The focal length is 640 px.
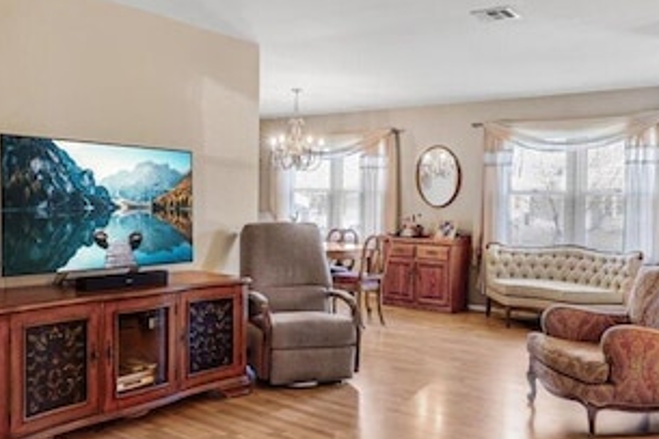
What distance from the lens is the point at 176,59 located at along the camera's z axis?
429cm

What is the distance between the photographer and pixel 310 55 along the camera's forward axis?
5.29 metres

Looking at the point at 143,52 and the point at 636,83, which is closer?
the point at 143,52

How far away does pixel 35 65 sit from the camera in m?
3.51

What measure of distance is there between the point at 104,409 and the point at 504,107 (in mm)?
5685

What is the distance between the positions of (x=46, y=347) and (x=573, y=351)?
8.94 ft

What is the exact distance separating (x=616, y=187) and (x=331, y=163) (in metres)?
3.67

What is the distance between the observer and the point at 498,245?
23.6 ft

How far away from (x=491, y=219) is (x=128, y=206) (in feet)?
15.4

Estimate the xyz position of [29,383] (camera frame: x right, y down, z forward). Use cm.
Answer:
(-139, 75, 293)

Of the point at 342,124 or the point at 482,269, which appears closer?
the point at 482,269

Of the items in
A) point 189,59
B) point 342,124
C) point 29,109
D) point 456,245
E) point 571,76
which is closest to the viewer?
point 29,109

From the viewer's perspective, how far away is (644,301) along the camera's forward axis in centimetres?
376

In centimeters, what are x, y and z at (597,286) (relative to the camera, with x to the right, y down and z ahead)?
(267, 66, 652)

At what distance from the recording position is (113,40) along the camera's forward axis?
3.91m

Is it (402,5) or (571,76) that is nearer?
(402,5)

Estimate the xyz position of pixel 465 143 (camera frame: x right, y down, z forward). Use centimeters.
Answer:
(161, -91, 768)

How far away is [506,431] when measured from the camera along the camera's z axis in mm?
3492

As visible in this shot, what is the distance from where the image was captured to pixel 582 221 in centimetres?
701

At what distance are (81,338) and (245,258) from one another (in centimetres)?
165

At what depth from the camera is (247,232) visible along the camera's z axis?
15.4ft

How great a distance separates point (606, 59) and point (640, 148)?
1.59 m

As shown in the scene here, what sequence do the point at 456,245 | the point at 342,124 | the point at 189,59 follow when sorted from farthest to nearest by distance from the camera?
the point at 342,124 → the point at 456,245 → the point at 189,59
